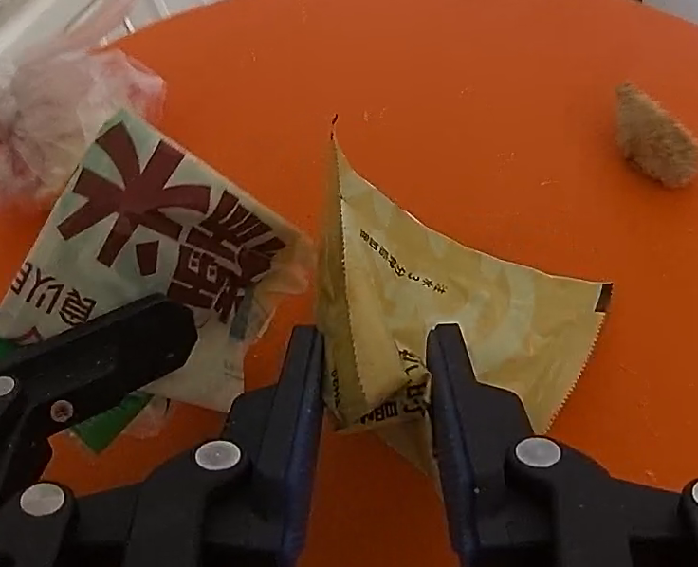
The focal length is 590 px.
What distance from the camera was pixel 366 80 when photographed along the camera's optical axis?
0.221 meters

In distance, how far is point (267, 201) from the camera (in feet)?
0.643

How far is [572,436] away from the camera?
0.442 feet

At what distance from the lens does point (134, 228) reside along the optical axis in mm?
103

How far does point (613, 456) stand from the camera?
129 mm

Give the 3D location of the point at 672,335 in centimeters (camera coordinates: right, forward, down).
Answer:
(8.6, 13.9, 1.7)

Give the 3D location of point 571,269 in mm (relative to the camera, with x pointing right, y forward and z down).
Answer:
(63, 158, -3)

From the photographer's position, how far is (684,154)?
0.156 m

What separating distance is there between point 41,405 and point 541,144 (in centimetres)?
16.5

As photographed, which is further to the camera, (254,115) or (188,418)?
(254,115)

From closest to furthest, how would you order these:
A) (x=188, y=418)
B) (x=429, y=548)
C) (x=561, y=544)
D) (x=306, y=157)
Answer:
(x=561, y=544) < (x=429, y=548) < (x=188, y=418) < (x=306, y=157)

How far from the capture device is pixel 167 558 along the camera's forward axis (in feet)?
0.197

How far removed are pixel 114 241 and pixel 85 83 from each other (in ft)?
0.457

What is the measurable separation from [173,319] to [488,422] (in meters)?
0.063

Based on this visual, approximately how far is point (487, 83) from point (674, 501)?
0.561ft

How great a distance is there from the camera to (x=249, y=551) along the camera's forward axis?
2.67 inches

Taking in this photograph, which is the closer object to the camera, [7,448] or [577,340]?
[7,448]

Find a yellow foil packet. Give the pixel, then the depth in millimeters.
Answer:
(439,298), 134 millimeters
